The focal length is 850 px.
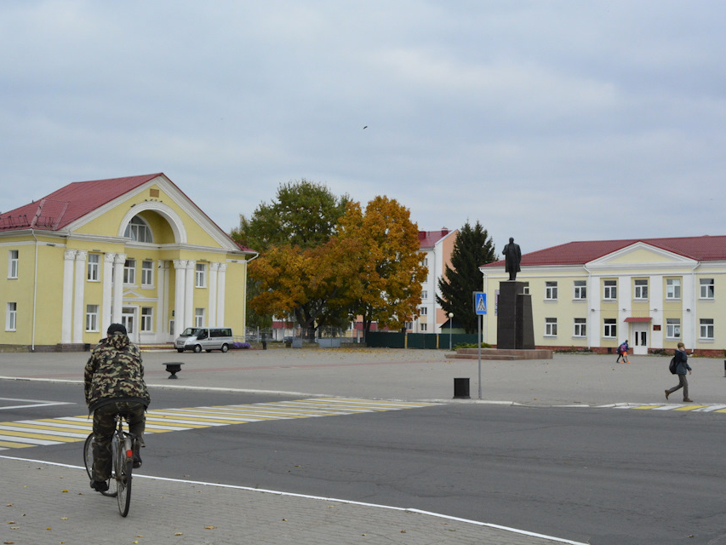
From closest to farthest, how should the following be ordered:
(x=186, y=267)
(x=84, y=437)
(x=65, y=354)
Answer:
(x=84, y=437)
(x=65, y=354)
(x=186, y=267)

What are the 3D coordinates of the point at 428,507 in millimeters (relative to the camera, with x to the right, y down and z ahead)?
(670, 2406, 8692)

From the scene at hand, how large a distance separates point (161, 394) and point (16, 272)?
37.5m

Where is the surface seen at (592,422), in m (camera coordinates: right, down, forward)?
(4.68, 3.06, 17.24)

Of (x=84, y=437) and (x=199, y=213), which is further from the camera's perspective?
(x=199, y=213)

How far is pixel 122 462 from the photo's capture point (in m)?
8.02

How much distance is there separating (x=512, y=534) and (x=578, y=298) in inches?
2735

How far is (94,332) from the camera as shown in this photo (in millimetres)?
58947

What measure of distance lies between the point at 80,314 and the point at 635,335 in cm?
4422

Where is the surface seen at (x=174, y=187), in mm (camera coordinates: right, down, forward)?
(-14118, -6331, 63898)

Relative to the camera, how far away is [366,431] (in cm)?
1550

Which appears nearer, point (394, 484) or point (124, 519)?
point (124, 519)

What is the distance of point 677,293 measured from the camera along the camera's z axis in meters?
69.5

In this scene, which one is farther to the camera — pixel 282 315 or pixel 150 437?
pixel 282 315

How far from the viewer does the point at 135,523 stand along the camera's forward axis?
7.70 m

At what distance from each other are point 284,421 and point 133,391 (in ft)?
29.7

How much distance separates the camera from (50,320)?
185 feet

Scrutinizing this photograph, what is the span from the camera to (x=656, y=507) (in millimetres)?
8688

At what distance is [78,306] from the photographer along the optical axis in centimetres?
5768

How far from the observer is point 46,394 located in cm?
2349

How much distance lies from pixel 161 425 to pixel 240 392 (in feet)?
31.1

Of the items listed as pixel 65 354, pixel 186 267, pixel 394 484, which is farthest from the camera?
pixel 186 267

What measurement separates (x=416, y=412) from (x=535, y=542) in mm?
12392
